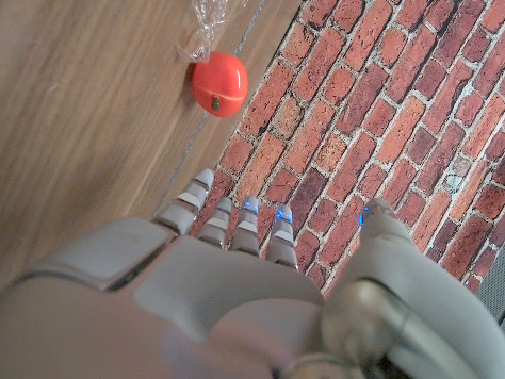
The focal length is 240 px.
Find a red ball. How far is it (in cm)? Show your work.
Pixel: (220, 77)
Edge pixels: (192, 84), (246, 84)
Size in pixels = 246 - 192 = 54 px
Actual size ≈ 5.4 cm
Depth = focal length × actual size / size in pixels = 240 × 5.4 / 54 = 24.0 cm
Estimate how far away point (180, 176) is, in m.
0.377
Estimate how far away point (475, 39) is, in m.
0.634
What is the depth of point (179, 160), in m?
0.334
